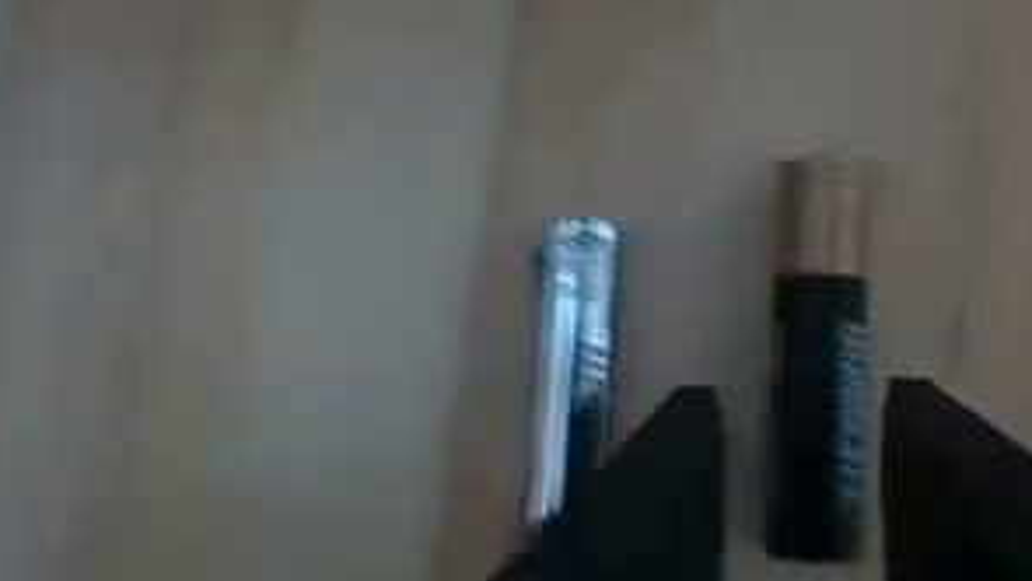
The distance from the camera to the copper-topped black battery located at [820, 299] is 118 mm.
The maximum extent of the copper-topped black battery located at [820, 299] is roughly 43 mm.
